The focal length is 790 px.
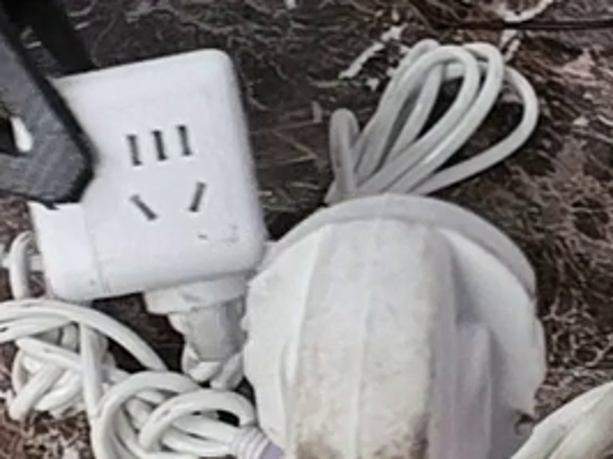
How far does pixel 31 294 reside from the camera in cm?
31.6

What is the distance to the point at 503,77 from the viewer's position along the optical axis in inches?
12.73

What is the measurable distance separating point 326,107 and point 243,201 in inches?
6.96

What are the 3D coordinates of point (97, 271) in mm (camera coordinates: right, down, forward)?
(-52, 11, 193)

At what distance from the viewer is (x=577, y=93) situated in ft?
1.088

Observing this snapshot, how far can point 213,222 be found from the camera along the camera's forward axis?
19.3cm

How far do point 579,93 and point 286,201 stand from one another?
13.8 centimetres

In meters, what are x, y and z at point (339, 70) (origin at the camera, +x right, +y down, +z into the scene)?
(0.016, -0.075, 0.368)

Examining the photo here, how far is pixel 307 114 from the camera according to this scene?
1.189 ft

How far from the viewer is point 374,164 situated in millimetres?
329

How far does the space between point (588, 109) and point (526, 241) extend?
0.068 m

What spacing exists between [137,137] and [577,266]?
19.0 cm

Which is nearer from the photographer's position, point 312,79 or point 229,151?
point 229,151

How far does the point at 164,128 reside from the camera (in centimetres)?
18.8

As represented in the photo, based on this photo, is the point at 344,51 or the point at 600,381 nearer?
the point at 600,381

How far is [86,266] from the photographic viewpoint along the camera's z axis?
0.192 m

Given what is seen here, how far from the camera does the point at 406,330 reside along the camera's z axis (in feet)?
0.239

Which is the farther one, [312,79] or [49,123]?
[312,79]

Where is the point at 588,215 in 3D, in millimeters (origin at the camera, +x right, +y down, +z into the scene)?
(115, -4, 308)

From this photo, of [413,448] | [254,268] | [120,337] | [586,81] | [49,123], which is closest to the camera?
[413,448]

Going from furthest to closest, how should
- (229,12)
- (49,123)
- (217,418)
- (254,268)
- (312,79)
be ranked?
(229,12), (312,79), (217,418), (254,268), (49,123)

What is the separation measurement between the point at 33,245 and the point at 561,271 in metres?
0.220

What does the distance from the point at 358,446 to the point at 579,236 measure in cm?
26.0
